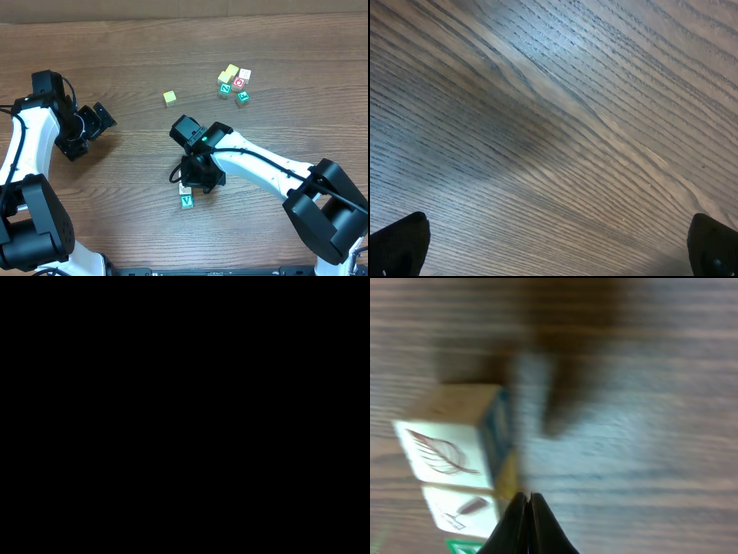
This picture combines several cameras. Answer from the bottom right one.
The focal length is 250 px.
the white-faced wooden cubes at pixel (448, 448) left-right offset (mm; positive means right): -27
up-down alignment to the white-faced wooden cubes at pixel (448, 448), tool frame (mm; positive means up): +26
